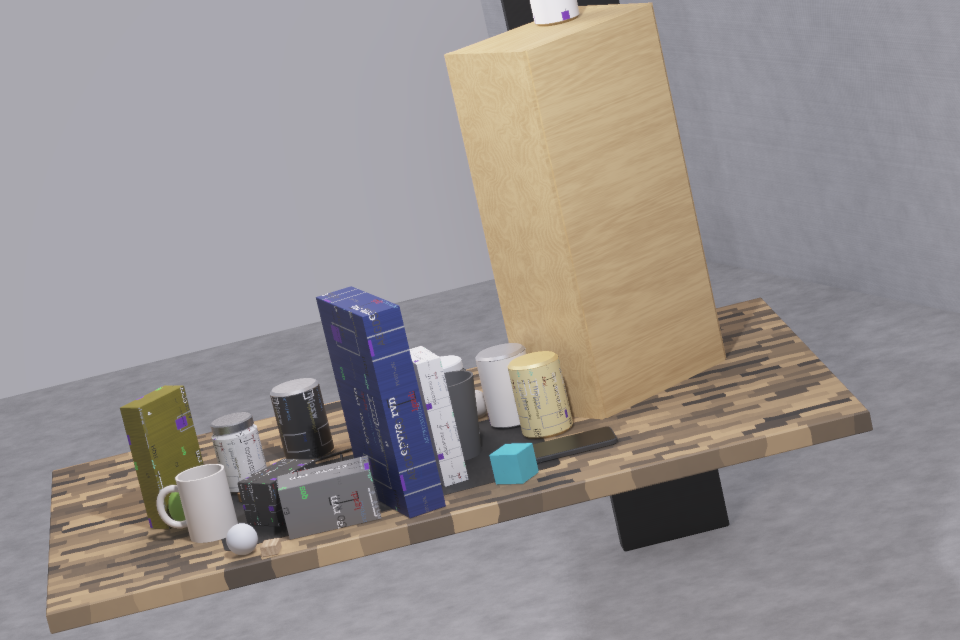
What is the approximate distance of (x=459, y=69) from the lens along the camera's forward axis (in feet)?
15.04

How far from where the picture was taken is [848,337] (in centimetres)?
774.2

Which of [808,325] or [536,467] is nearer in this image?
[536,467]

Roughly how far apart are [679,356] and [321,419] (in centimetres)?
53.3

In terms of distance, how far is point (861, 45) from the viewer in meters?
7.76

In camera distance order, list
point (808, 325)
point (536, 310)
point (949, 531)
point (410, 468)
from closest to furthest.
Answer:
point (410, 468) → point (536, 310) → point (949, 531) → point (808, 325)

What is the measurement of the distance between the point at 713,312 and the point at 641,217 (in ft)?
0.68

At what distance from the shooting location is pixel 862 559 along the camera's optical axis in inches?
244.76

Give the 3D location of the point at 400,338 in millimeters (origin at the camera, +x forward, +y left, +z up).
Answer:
(4302, 106, -25)

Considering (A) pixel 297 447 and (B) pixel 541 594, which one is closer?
(A) pixel 297 447

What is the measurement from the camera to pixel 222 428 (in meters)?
4.61

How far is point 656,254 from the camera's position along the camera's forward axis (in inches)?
183.40

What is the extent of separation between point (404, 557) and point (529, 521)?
282mm

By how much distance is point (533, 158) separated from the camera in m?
4.53

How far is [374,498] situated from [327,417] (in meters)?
0.59

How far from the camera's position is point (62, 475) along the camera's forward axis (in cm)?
495.4

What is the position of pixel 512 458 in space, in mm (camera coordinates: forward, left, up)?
(4381, -44, -189)

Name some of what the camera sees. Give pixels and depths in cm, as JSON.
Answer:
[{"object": "can", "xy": [540, 395], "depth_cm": 455.3}, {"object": "phone", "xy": [574, 444], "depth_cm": 448.4}]
